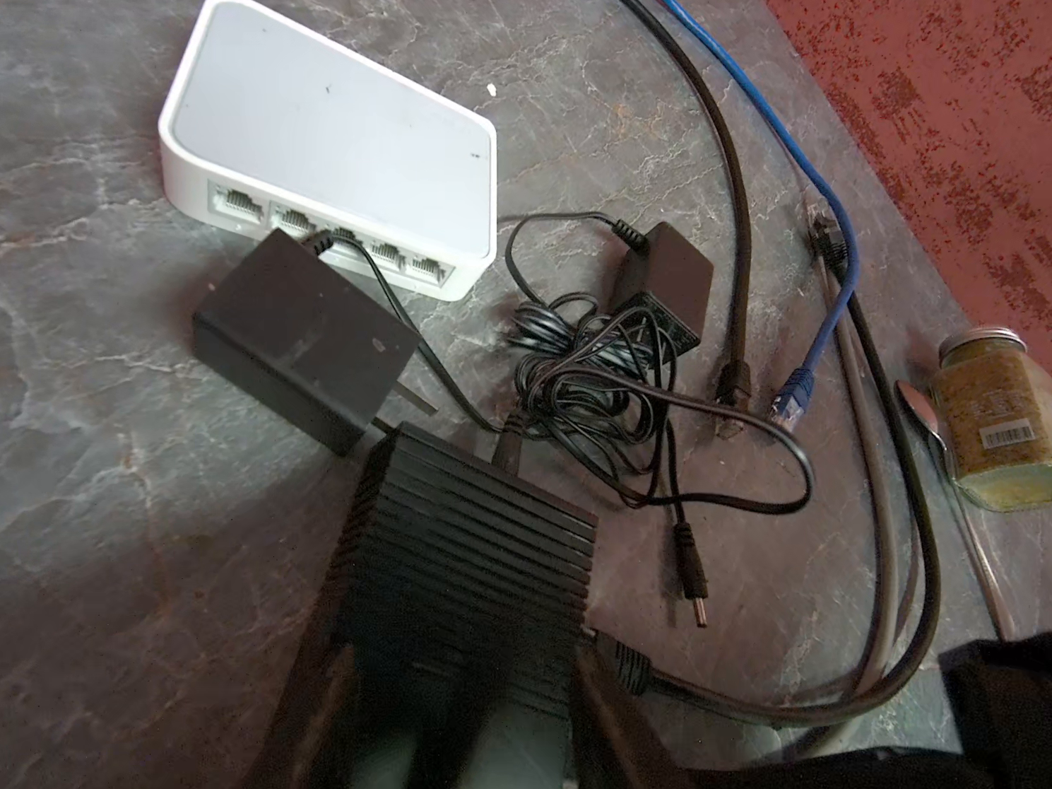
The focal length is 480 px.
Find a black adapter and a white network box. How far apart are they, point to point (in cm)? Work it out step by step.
Black adapter: at (295, 335), depth ≈ 12.1 cm
White network box: at (305, 141), depth ≈ 14.6 cm
Gap in the image plane ≈ 5.9 cm
Depth gap = 14.6 - 12.1 = 2.5 cm
Straight-line distance = √(gap in the image plane² + depth gap²) = √(5.9² + 2.5²) = 6.4 cm
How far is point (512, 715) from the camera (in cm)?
11.3
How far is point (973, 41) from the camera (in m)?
0.436
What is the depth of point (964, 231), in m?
0.479
